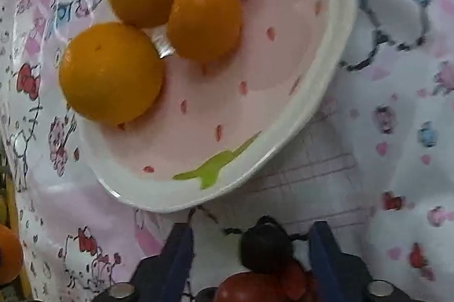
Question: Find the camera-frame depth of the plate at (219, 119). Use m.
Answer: I'd estimate 0.160 m.

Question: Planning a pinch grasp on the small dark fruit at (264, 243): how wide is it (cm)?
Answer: The small dark fruit at (264, 243): about 2.5 cm.

